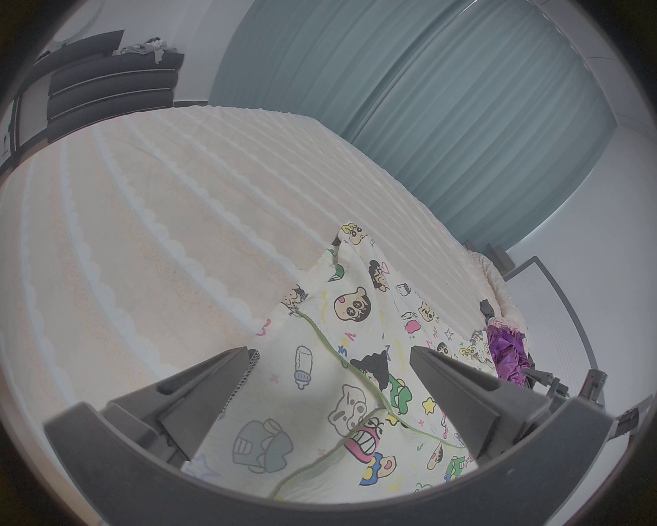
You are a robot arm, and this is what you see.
[INFO] point (366, 406) distance from viewpoint: 14.4 centimetres.
[INFO] sensor-to-point (368, 191) distance: 52.8 centimetres.
[INFO] point (236, 253) depth from viewpoint: 17.4 centimetres.
